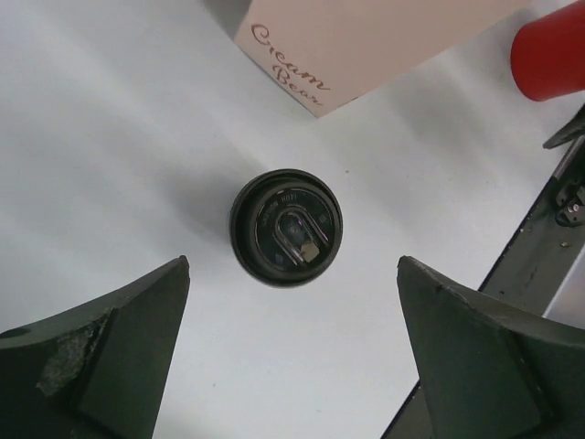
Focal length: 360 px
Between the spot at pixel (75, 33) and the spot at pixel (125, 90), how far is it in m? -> That's roughly 0.056m.
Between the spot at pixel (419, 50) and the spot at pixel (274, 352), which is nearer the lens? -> The spot at pixel (419, 50) is the nearer one.
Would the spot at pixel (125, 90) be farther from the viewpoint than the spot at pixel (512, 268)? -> No
